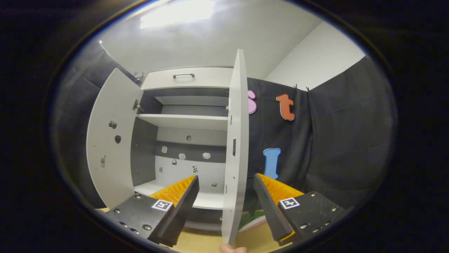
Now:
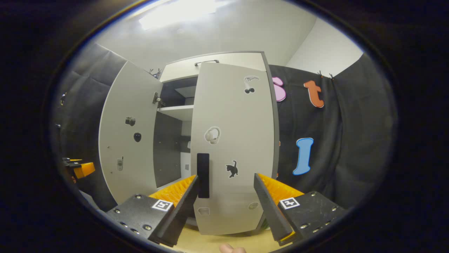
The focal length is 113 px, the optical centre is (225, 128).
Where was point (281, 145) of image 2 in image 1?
[249, 154]
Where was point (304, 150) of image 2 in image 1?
[271, 160]
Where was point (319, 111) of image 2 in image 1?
[289, 123]
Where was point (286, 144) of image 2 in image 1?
[253, 154]
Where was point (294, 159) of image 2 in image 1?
[261, 167]
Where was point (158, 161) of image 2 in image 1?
[134, 162]
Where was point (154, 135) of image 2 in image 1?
[132, 138]
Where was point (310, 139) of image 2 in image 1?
[278, 149]
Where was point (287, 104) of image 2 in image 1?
[257, 117]
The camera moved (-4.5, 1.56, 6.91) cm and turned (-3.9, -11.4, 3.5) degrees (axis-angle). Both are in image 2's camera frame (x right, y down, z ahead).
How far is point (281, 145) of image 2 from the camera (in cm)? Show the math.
Same point in image 1: (249, 154)
Lens distortion: too large to triangulate
Depth ≈ 73.5 cm
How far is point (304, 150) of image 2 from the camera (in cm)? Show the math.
Same point in image 1: (271, 160)
Lens distortion: too large to triangulate
Depth ≈ 69.3 cm
